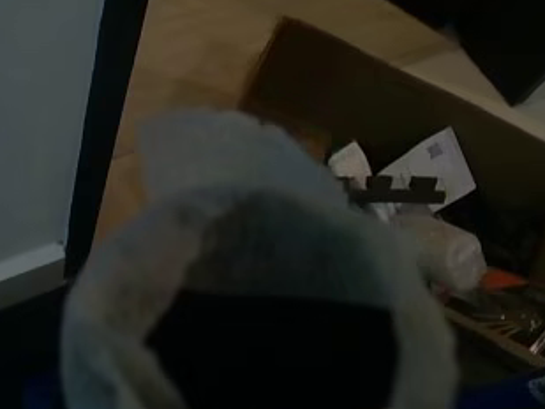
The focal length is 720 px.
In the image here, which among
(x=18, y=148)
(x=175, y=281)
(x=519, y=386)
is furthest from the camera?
(x=18, y=148)

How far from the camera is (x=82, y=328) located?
7.9 cm

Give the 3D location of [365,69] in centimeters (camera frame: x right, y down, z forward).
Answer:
(10.9, -16.1, 86.3)

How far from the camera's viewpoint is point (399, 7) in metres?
1.146

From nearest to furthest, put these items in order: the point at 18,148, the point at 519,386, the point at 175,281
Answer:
1. the point at 175,281
2. the point at 519,386
3. the point at 18,148

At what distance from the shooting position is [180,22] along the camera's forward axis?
1001 millimetres

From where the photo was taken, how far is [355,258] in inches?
3.72

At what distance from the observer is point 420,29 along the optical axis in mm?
1135

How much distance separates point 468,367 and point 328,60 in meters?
0.374

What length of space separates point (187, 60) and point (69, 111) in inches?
18.95

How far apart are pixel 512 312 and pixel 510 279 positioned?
0.158 feet

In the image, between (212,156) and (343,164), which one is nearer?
(212,156)

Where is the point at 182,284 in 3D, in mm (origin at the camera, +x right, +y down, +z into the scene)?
(-12, 10, 92)

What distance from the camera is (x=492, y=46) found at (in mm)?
1091

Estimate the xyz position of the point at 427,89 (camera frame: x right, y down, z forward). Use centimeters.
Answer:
(17.9, -13.6, 86.1)

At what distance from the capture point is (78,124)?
20.68 inches

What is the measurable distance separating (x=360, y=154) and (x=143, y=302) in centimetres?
80.4

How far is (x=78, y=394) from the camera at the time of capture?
0.079m

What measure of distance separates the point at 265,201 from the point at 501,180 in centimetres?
86.8

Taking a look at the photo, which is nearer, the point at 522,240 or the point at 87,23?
the point at 87,23

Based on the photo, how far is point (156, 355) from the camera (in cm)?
8.9

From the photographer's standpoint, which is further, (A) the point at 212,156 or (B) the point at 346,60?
(B) the point at 346,60

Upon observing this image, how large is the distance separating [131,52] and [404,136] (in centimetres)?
51.1
